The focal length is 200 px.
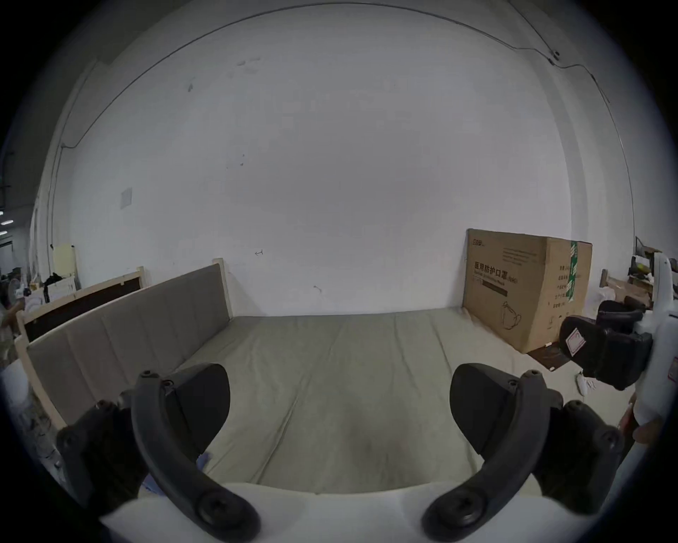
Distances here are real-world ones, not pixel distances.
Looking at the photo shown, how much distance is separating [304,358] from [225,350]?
0.386 metres

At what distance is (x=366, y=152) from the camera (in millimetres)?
980

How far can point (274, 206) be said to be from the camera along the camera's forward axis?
1052 millimetres

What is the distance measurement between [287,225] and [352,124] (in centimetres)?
69.4

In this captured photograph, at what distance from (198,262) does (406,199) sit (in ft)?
4.447

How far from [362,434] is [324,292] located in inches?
32.45

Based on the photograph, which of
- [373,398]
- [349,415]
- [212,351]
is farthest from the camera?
[212,351]

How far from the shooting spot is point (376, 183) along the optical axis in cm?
101.9

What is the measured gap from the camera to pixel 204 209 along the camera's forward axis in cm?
105.1

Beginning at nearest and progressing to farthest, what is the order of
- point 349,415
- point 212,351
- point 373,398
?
point 349,415, point 373,398, point 212,351

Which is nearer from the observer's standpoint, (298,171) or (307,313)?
(298,171)

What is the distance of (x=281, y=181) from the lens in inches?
40.21

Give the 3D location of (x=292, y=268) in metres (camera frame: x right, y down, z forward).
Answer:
(-0.269, -0.021, 1.127)

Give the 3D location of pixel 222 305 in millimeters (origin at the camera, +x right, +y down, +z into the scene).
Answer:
(-694, 194, 1054)

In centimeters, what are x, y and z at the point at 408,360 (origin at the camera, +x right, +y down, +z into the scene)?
(26.3, 33.4, 69.3)

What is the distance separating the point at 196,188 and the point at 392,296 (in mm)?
1424

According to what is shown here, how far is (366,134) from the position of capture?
3.128ft

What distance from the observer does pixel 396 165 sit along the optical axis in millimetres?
992

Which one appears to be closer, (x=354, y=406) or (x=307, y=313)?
(x=354, y=406)

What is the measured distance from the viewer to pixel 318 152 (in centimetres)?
98.3

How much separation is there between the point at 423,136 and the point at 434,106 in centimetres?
26.4

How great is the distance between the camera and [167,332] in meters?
0.600

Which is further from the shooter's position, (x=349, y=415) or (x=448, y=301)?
(x=448, y=301)
